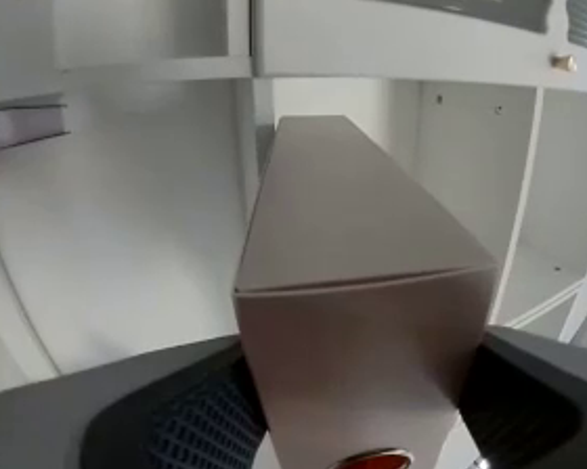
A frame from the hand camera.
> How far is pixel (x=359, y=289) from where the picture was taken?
64 mm
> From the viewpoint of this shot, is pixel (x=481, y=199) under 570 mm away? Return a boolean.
true
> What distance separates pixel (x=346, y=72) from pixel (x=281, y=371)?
208 mm
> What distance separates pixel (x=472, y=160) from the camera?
409 mm
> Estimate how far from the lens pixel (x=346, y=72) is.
212 mm
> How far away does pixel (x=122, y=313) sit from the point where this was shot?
565 mm
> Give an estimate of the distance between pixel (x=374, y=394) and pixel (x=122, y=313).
592 mm
